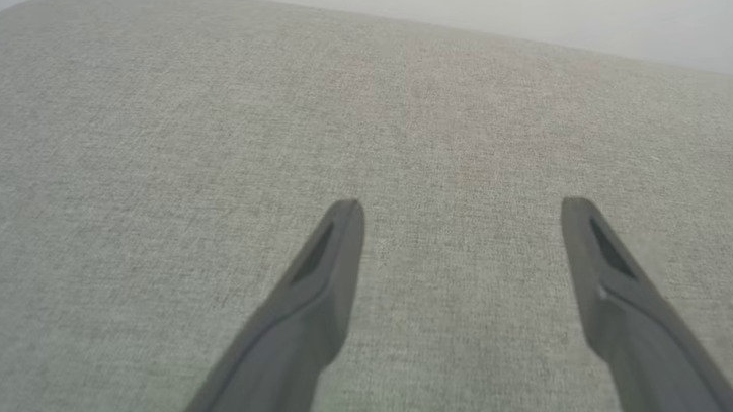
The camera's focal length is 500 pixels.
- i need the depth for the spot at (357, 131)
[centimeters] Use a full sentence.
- From the viewpoint of this photo, the spot at (357, 131) is 26.7 centimeters away.
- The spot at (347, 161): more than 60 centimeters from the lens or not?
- nope
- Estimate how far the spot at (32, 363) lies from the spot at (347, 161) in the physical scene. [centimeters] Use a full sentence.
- The spot at (347, 161) and the spot at (32, 363) sit about 13.4 centimeters from each other.
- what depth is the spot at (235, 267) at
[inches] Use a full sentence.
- The spot at (235, 267) has a depth from the camera of 8.2 inches.
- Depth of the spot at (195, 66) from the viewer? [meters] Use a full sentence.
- Looking through the camera, the spot at (195, 66) is about 0.318 meters away.
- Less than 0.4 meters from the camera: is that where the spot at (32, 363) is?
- yep
